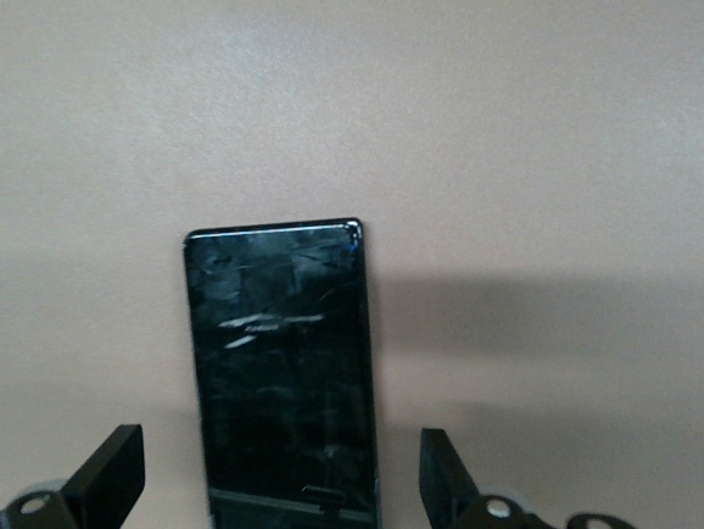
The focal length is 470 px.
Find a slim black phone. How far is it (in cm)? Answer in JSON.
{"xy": [278, 290], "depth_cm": 18.7}
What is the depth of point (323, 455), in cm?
19.2
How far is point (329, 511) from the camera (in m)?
0.195
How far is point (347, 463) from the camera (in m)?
0.192
